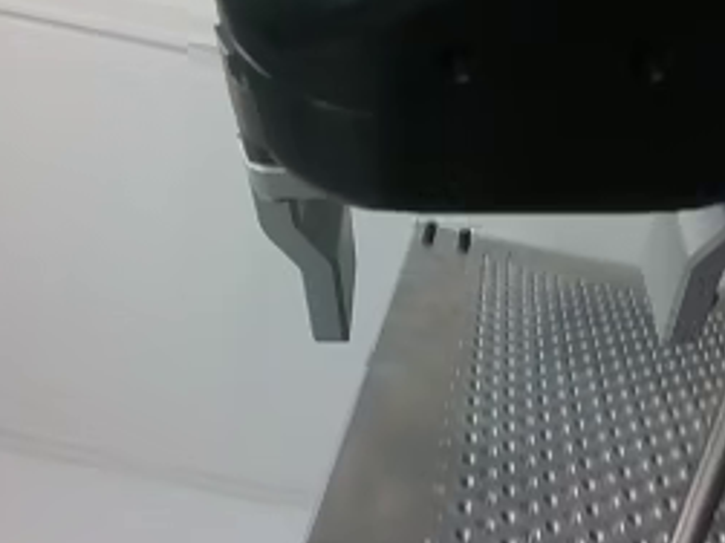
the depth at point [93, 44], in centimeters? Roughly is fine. Close to 123 cm.
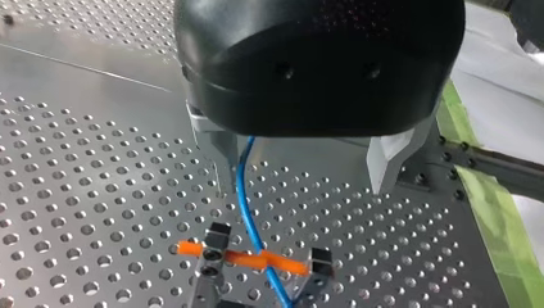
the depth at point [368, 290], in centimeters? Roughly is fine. Close to 29 cm.
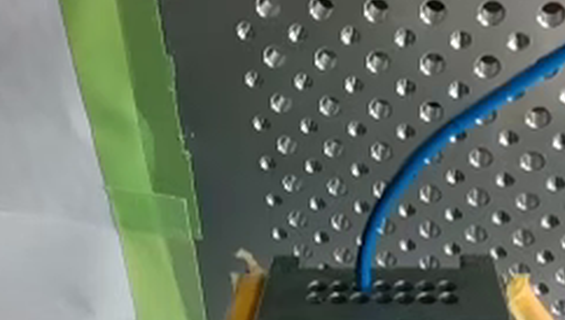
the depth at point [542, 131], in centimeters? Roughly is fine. Close to 26 cm.
